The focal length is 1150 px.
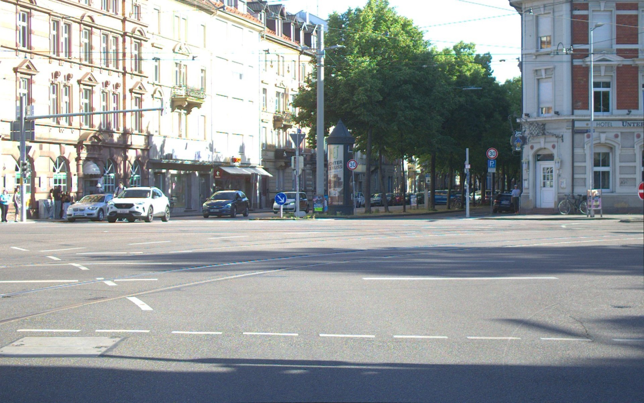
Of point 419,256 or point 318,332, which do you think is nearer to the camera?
point 318,332

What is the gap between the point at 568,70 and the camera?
5794cm

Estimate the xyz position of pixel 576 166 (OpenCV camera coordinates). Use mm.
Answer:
(12840, -1554, 57594)

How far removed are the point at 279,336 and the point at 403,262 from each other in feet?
31.4

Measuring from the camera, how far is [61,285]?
15699 mm

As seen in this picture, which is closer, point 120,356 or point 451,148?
point 120,356

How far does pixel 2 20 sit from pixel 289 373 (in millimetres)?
53436

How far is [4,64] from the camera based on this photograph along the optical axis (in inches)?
2319

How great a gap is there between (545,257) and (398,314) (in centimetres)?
940

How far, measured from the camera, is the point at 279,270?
1825cm

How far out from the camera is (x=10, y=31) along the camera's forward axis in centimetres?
5907

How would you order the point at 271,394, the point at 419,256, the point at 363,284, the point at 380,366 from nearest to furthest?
1. the point at 271,394
2. the point at 380,366
3. the point at 363,284
4. the point at 419,256

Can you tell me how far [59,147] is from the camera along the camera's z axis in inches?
2524

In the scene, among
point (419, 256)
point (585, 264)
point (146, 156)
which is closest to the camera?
point (585, 264)

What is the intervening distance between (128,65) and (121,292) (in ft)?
196

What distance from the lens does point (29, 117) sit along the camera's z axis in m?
61.0

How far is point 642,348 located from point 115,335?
4.84 metres

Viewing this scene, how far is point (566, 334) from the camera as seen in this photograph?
11325 mm

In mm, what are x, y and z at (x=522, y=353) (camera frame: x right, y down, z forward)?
(1787, 1359, 10119)

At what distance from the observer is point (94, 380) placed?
835cm

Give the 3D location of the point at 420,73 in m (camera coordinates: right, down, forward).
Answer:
(5.97, -7.33, 68.23)

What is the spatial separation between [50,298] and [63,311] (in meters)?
1.32

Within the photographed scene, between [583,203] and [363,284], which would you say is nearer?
[363,284]
